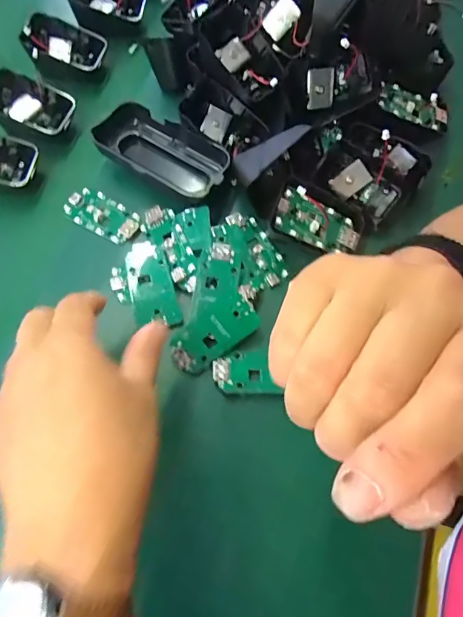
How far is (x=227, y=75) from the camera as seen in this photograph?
0.327 m

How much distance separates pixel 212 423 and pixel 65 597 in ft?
0.480

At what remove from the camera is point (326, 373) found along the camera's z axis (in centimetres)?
12.3

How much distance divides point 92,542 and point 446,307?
0.143m

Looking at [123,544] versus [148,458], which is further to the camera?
[148,458]

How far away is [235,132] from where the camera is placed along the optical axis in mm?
348

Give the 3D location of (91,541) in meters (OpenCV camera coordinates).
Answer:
(-0.050, 0.083, 0.150)

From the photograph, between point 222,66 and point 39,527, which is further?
point 222,66

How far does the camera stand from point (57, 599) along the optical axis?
0.446ft

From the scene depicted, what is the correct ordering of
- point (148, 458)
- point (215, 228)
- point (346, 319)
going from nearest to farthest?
point (346, 319) → point (148, 458) → point (215, 228)

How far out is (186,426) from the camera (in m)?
0.273

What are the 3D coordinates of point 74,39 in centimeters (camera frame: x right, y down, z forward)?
(-14.8, -25.4, 39.7)

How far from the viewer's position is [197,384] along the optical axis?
11.09 inches

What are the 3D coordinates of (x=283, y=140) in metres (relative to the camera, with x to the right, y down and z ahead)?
(0.038, -0.122, 0.305)

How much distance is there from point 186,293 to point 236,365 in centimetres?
6.2

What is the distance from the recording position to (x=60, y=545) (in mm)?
145

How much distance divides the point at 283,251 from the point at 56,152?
22.6cm

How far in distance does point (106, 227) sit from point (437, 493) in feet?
0.951

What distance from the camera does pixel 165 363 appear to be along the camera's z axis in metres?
0.283

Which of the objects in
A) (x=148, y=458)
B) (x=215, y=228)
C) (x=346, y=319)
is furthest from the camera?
(x=215, y=228)

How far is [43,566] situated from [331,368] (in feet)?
0.379

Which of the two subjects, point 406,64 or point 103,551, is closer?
point 103,551

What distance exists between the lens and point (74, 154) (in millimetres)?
382
